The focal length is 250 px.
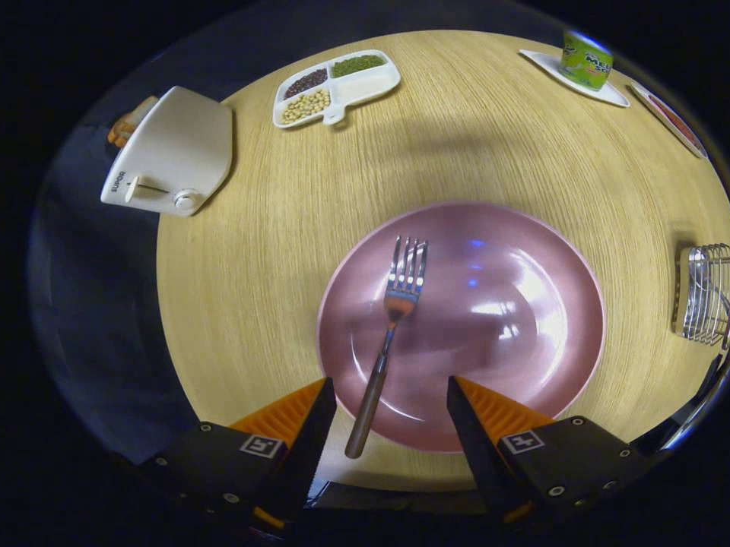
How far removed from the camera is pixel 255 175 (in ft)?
0.84

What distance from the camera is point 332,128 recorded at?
0.22 metres

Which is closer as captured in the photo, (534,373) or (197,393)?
(534,373)

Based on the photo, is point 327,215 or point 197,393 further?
point 197,393

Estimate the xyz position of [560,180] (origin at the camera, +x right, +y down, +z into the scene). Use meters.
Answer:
(0.161, -0.094, 0.147)

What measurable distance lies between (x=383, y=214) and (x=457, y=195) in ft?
0.21

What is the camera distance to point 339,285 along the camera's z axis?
18.1 cm

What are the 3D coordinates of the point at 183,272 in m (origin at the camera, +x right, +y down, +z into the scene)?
(-0.279, -0.006, 0.308)

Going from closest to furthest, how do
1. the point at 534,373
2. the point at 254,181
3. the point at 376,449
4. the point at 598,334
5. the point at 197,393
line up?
the point at 598,334, the point at 534,373, the point at 376,449, the point at 254,181, the point at 197,393

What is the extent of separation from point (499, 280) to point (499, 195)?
3.10 inches

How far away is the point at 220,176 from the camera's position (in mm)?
248

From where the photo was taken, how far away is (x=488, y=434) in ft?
0.23

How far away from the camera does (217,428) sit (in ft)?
0.22

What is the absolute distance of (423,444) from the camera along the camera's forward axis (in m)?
0.15

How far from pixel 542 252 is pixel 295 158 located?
0.834 ft

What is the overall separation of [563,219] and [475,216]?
0.270 ft

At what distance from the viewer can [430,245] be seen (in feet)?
0.58

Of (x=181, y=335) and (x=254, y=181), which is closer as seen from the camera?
(x=254, y=181)

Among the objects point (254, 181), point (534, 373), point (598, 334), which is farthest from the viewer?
point (254, 181)

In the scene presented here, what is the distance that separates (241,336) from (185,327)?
149mm

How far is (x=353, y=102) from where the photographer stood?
19.9 cm

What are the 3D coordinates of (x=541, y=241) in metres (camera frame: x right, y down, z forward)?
(0.119, -0.027, 0.137)

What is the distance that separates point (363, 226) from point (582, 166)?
0.701 ft
